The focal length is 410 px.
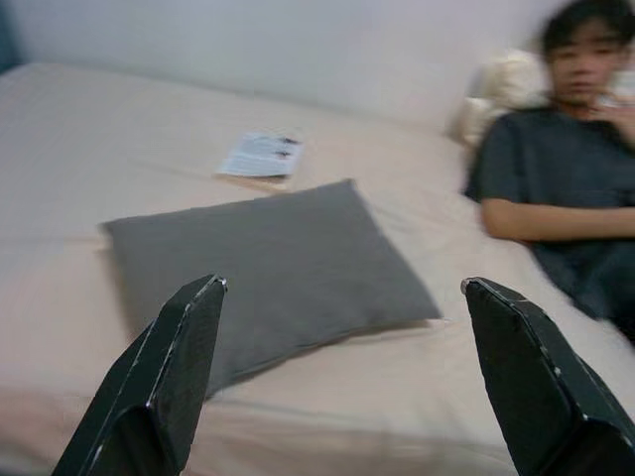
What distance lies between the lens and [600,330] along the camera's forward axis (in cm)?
73.3

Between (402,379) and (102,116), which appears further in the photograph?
(102,116)

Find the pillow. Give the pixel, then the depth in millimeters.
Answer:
[268, 268], 526 millimeters

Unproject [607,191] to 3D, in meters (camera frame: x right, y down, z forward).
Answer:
(0.601, -0.092, 0.839)

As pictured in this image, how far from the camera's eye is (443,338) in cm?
62.2

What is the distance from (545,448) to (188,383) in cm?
6.9

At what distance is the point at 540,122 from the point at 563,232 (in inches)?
11.56

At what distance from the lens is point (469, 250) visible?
820 mm

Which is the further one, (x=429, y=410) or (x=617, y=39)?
(x=617, y=39)

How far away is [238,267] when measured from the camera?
1.691ft

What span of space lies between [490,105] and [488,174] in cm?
19.5

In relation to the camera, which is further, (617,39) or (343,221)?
(617,39)

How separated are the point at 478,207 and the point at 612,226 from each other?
255 mm

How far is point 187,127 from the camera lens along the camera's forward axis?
90.1cm

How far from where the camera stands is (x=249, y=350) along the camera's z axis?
1.540 feet

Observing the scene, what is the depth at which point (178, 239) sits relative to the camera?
52.6cm

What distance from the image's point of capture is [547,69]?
37.18 inches

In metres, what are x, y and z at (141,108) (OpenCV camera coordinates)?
(-0.410, -0.291, 0.919)
